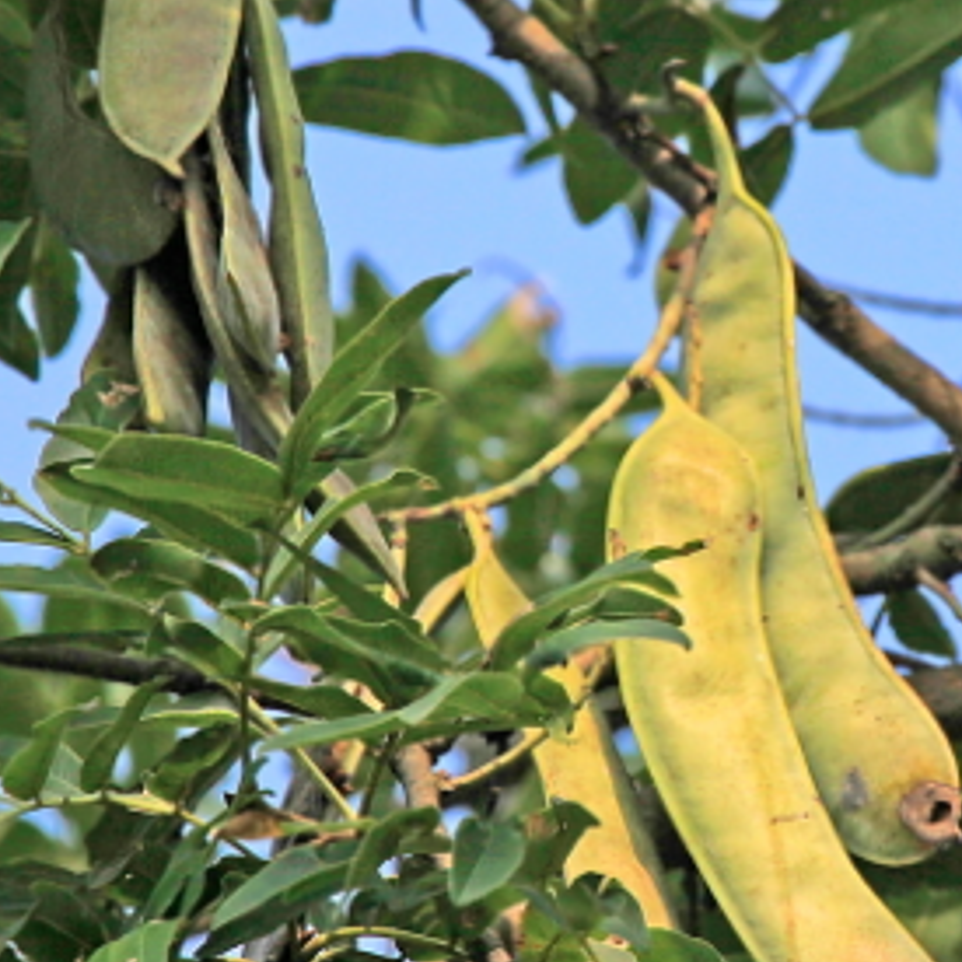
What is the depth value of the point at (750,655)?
26.3 in
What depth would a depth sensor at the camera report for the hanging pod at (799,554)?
27.2 in
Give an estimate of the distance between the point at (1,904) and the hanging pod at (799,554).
6.2 in
